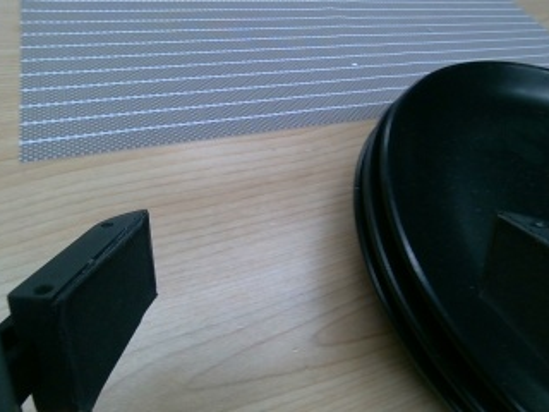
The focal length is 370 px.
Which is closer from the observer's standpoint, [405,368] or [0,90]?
[405,368]

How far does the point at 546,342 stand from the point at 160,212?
5.73 inches

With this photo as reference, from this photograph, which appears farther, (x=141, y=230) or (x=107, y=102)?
(x=107, y=102)

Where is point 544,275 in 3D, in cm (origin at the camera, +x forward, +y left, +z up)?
(7.3, -5.5, -1.4)

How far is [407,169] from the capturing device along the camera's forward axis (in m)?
0.168

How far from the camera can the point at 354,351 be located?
0.148 meters

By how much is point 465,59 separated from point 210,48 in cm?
20.6

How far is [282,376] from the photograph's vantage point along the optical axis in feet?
0.455

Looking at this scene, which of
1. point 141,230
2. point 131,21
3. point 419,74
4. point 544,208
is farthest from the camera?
point 419,74

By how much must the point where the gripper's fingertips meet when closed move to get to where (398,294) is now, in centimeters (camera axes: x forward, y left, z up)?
(1.3, -3.0, -2.3)

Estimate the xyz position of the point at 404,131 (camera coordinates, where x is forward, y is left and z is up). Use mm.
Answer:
(174, -61, 35)

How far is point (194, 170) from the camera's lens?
0.186 meters

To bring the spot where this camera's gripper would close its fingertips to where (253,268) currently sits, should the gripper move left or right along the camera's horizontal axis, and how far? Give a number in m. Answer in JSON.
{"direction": "left", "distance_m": 0.022}

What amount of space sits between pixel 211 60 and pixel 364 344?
18.8 centimetres

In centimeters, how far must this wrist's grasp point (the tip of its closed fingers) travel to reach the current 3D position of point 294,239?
6.0

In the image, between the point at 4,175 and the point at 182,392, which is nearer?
the point at 182,392

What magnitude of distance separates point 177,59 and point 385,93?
0.137 metres

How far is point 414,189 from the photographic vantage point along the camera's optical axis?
0.168m

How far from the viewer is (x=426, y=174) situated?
6.97 inches

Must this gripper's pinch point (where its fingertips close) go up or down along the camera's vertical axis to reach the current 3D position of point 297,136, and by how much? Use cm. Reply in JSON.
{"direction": "up", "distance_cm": 4.7}

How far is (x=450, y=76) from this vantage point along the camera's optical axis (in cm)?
19.6

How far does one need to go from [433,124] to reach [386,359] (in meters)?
0.117

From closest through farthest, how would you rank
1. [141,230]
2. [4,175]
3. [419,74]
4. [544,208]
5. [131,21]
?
[141,230], [4,175], [544,208], [131,21], [419,74]

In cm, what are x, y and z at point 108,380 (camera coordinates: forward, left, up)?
(12.9, 5.7, -6.0)

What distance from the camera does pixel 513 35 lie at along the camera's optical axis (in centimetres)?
34.0

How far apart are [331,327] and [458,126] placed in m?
0.128

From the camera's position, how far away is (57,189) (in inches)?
6.57
